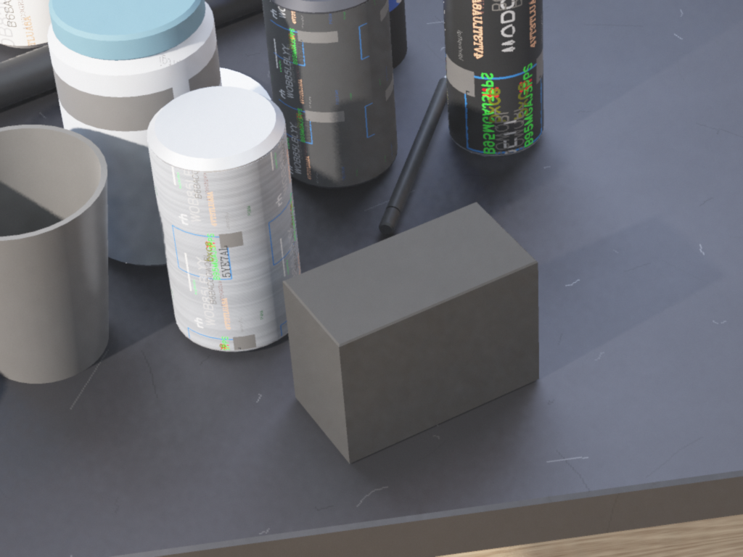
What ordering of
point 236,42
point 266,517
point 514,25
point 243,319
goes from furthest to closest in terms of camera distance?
1. point 236,42
2. point 514,25
3. point 243,319
4. point 266,517

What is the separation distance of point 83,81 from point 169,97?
0.04m

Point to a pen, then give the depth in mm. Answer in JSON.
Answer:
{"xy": [414, 159], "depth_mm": 1175}

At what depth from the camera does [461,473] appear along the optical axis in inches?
39.48

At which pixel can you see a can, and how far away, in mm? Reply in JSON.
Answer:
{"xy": [226, 215], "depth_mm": 1014}

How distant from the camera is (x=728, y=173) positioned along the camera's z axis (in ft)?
3.81

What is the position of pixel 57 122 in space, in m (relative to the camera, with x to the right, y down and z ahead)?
(-0.181, -0.090, 1.235)

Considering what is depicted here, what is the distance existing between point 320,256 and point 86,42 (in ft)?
0.58

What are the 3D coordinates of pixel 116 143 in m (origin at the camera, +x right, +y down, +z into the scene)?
(-0.128, -0.068, 1.072)

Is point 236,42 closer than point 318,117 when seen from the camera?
No

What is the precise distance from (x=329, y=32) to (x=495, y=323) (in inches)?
7.54

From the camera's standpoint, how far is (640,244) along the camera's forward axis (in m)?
1.12

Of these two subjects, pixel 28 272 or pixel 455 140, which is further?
pixel 455 140

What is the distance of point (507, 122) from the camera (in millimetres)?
1165

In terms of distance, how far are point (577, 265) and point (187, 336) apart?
205 millimetres

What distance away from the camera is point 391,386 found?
995mm

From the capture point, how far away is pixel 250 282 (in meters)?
1.04

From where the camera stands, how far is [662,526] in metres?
2.10

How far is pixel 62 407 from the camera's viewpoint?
1.05 metres
